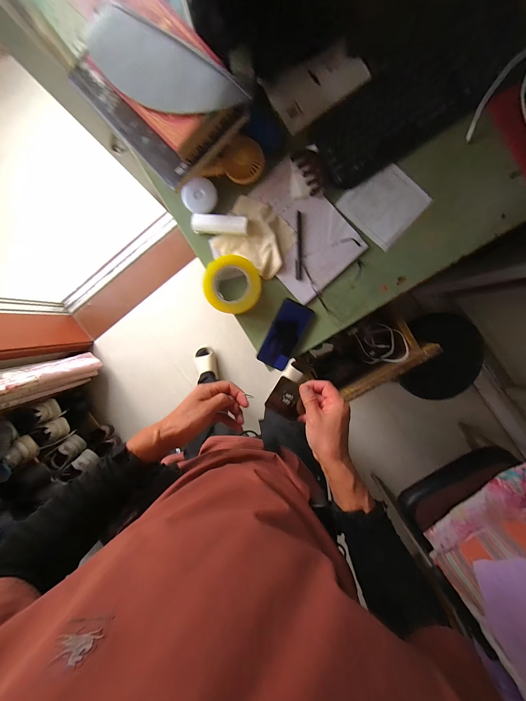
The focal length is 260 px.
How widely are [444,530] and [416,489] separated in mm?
143

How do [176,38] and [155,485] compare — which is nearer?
[155,485]

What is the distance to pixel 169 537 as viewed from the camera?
0.814 feet

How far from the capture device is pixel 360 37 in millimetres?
500

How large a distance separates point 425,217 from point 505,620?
1156 mm

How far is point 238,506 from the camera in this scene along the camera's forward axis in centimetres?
30.0

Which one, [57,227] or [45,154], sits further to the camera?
[57,227]

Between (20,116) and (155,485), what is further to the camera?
(20,116)

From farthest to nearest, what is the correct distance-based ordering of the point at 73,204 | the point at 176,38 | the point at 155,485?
the point at 73,204 > the point at 176,38 > the point at 155,485

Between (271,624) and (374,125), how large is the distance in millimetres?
781

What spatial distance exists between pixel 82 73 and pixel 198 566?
79.8 cm

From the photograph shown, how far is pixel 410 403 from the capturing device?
1199mm

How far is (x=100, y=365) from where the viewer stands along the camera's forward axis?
1344 mm

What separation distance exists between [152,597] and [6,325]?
154.1cm

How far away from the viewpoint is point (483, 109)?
502 mm

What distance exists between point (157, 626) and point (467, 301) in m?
1.33

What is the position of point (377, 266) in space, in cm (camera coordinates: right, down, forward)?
(25.6, -18.9, 57.6)

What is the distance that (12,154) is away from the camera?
53.14 inches

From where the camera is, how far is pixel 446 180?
0.57 m

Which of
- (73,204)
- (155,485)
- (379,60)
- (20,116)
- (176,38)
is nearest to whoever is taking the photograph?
(155,485)

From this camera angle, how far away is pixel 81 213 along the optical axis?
1.63 meters

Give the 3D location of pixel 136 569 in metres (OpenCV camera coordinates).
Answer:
(-0.108, 0.186, 0.218)

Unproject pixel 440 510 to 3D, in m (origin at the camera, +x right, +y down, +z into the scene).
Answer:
(0.664, 0.595, 0.959)
